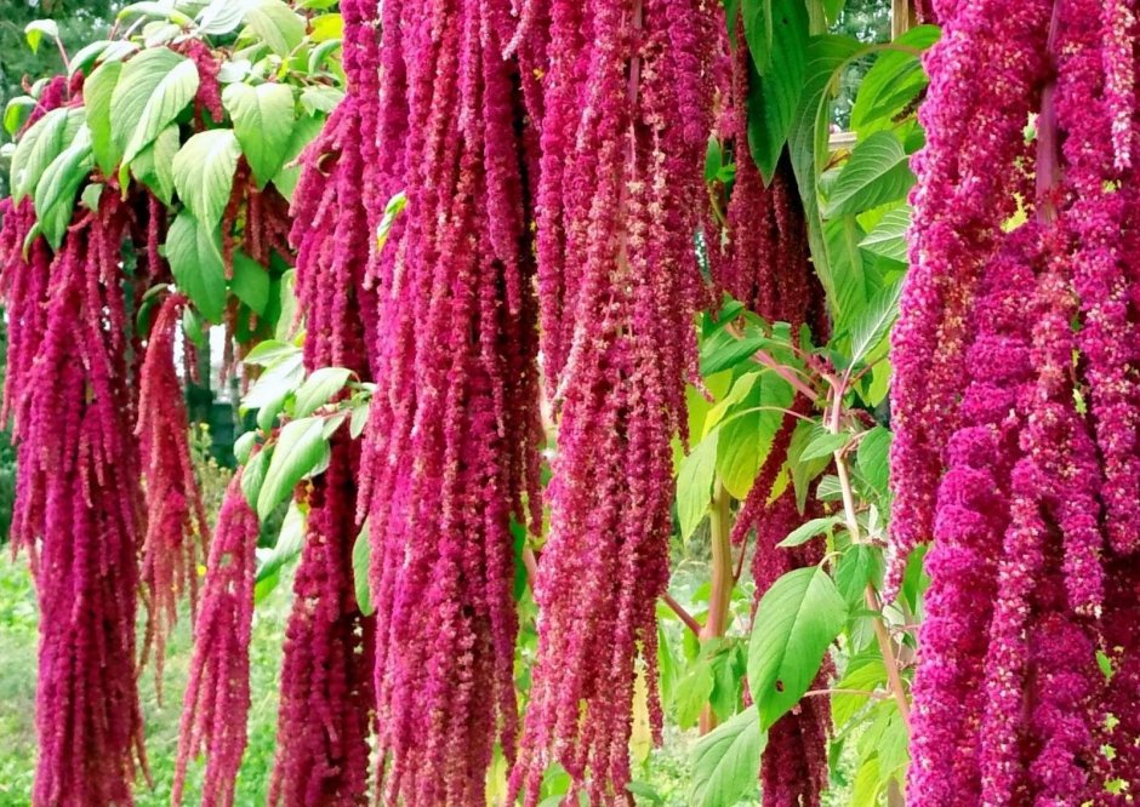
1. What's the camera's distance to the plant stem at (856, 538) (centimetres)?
129.2
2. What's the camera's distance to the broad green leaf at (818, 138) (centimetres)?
121.2
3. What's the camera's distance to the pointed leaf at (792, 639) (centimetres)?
120.2
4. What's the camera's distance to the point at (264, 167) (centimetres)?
176.5
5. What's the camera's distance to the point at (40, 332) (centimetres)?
193.1
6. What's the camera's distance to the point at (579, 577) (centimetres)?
93.8
